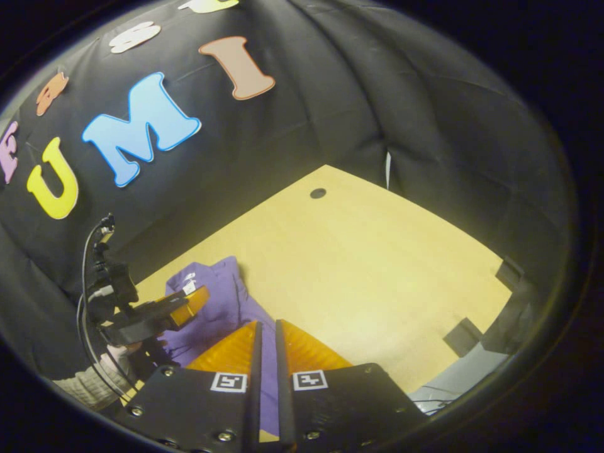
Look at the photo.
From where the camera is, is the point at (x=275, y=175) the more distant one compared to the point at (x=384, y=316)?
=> yes
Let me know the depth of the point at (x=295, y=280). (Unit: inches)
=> 17.0 inches
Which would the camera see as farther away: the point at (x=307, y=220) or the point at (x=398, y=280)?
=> the point at (x=307, y=220)
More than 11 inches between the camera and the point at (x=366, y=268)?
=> yes
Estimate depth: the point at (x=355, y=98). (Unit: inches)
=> 25.1 inches
